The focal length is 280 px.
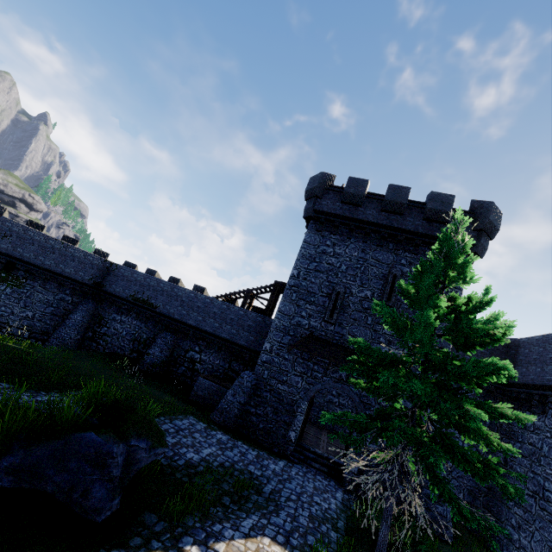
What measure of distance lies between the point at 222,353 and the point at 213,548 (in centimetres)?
1465

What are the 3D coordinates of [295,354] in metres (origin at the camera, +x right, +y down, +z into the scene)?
(1.14, 4.65, 16.27)

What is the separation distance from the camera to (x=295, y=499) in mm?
10055

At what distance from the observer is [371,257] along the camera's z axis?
56.6ft

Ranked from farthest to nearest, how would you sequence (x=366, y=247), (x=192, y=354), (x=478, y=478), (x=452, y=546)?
(x=192, y=354)
(x=366, y=247)
(x=452, y=546)
(x=478, y=478)

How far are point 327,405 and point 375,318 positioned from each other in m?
10.3

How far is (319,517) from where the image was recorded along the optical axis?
9430mm

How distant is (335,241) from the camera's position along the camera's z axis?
18.1 meters

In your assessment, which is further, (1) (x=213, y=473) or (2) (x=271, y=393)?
(2) (x=271, y=393)

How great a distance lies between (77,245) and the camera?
27297 millimetres

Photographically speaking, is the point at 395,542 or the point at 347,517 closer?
the point at 395,542

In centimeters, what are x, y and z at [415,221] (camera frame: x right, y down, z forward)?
(855, -336, 1694)

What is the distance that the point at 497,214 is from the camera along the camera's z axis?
16031 mm

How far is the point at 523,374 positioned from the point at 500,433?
3723mm

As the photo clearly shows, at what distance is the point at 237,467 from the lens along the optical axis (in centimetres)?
1101

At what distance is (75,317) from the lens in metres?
22.9

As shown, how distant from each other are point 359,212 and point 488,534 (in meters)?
15.3

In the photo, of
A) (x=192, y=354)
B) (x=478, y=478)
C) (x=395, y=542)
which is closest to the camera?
(x=478, y=478)

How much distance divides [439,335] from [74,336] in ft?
84.8

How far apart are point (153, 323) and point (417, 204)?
2136 centimetres

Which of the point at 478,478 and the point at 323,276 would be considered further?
the point at 323,276

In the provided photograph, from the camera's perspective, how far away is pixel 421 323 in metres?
6.85

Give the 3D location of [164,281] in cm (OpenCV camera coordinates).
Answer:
(-938, 47, 2319)
